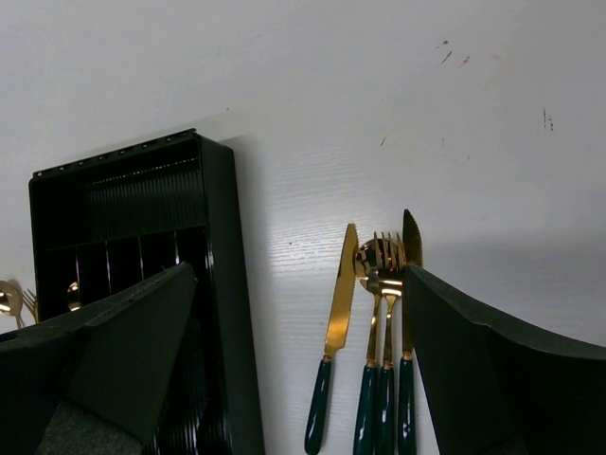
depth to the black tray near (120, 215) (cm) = 39.1
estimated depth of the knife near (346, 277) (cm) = 31.0
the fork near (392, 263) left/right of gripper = right
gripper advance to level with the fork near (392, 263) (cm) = 8.1
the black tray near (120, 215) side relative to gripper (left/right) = left
